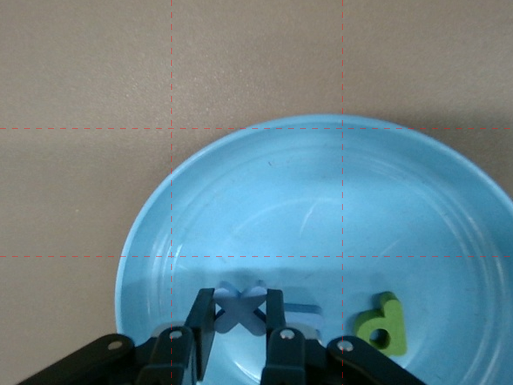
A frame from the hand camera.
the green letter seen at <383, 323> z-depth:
16.7 cm
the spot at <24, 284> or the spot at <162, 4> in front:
The spot at <162, 4>
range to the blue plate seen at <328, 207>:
16.8 cm
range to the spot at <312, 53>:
15.8 cm
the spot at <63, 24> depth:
17.2 cm
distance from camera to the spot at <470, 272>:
16.0 cm
